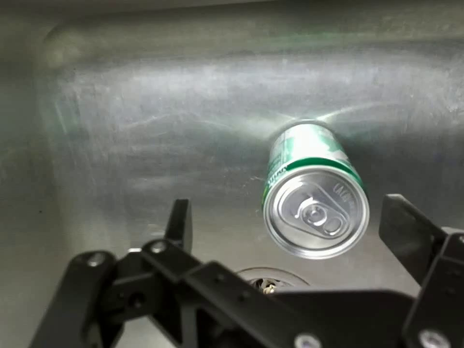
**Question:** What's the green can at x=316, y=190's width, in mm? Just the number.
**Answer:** 51

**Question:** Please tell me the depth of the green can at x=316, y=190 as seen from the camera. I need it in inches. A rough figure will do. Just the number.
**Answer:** 7

